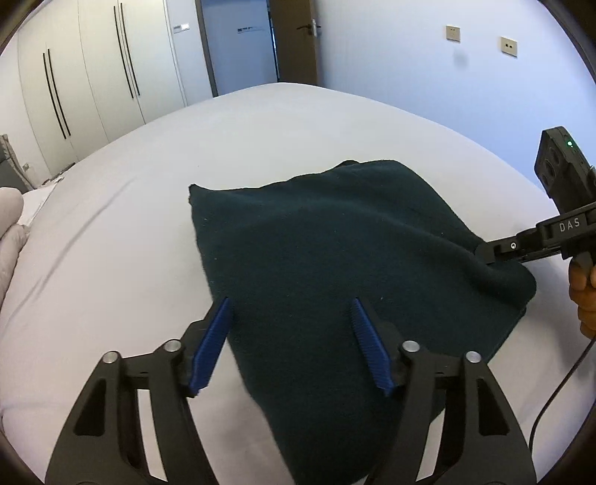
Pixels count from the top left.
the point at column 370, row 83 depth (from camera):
1.72 m
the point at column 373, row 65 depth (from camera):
1.55 m
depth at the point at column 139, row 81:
1.49 m
